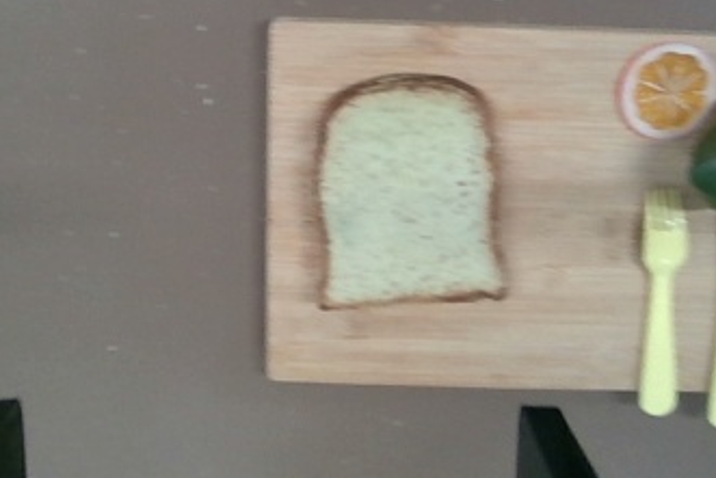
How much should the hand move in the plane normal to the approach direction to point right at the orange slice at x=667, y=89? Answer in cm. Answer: right by 20.8 cm / up by 4.0 cm
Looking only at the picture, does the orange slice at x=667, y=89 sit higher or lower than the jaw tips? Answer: higher
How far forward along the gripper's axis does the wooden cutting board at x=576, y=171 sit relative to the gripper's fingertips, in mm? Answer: 341 mm
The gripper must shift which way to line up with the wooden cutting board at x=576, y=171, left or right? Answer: right
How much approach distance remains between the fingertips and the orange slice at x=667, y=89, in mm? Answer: 327 mm
